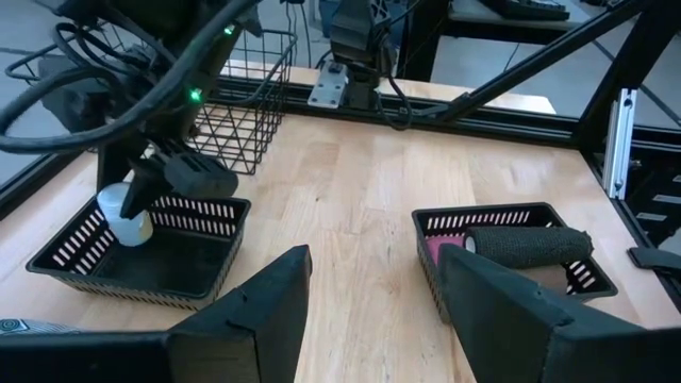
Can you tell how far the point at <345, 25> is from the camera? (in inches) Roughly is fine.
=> 18 in
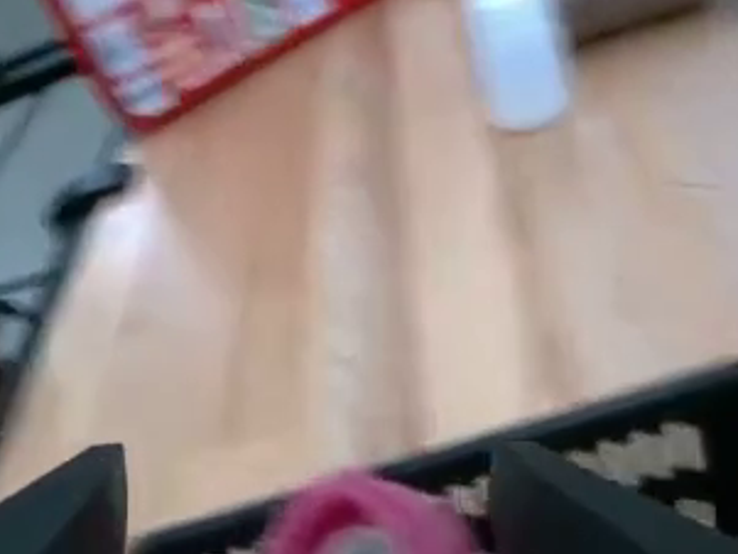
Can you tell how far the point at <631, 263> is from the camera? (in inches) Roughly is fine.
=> 12 in
